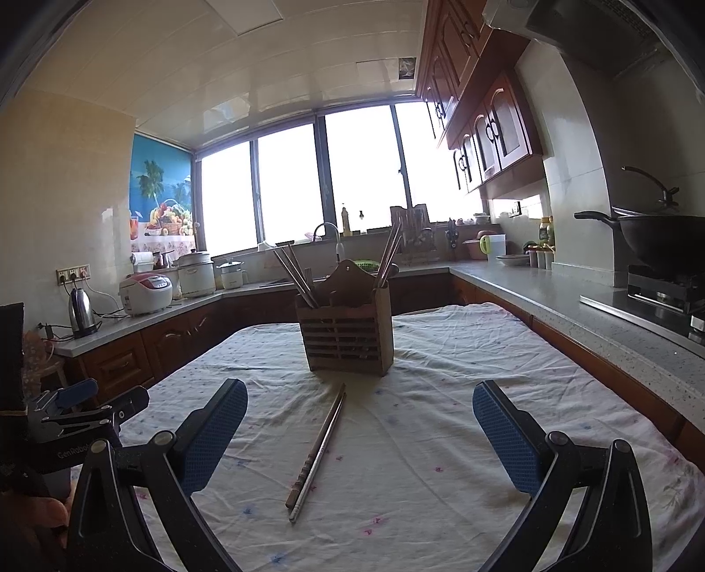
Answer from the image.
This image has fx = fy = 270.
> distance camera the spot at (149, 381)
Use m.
It's roughly 0.905 m from the lens.
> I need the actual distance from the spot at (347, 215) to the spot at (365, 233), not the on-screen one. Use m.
approx 0.193 m
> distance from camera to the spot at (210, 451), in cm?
Approximately 7.4 cm.
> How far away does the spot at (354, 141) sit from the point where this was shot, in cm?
It's 193.4 cm away.
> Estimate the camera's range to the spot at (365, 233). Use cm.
Looks like 187.4 cm.
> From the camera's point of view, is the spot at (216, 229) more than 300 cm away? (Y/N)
N
